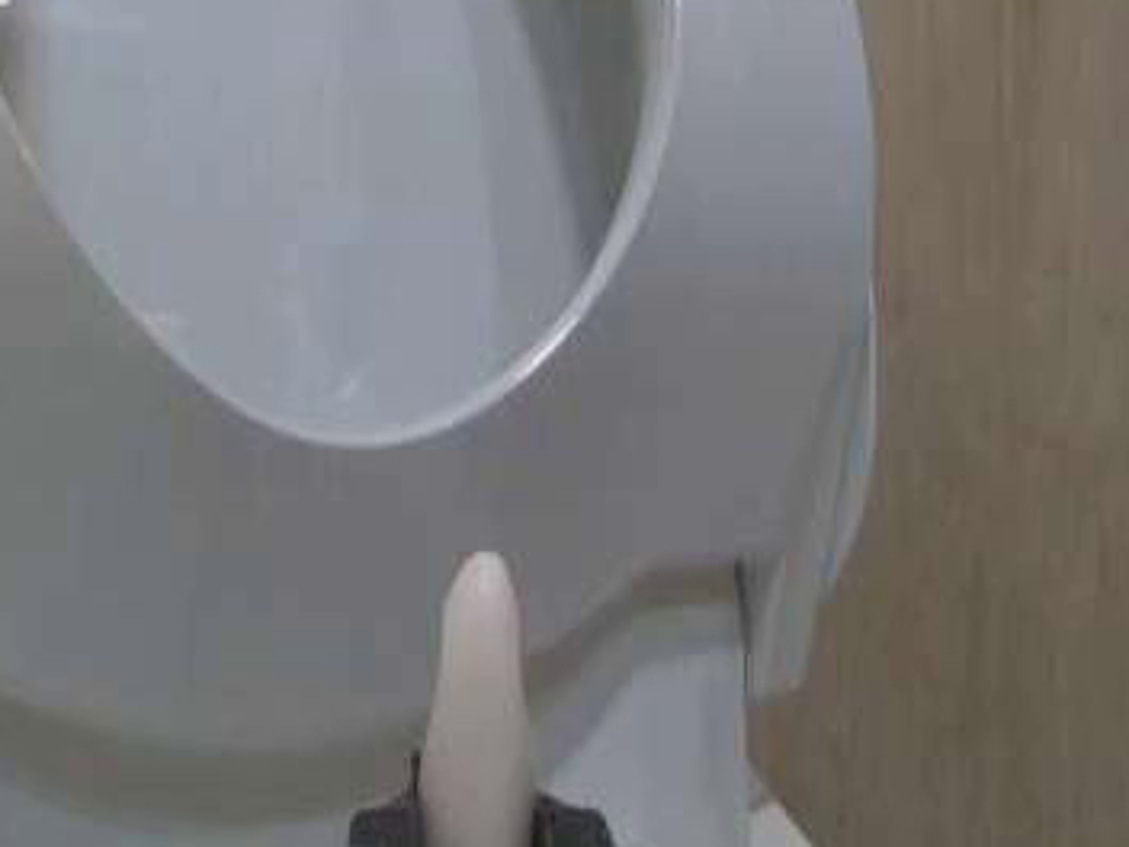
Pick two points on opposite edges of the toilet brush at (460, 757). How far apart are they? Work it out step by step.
True span ≈ 2.0 cm
Edges: (419, 761), (534, 752)
Span in pixels = sqrt((534 - 419)^2 + (761 - 752)^2) = 115 px
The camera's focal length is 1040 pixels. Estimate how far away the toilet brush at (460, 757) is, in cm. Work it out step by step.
Distance from the camera = focal length * true span / span in pixels = 1040 * 2.0 / 115 = 18.1 cm
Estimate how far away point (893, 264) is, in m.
0.686
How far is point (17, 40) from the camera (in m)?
0.312
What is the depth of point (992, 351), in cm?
62.5
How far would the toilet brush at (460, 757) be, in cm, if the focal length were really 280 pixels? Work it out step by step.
Distance from the camera = focal length * true span / span in pixels = 280 * 2.0 / 115 = 4.9 cm
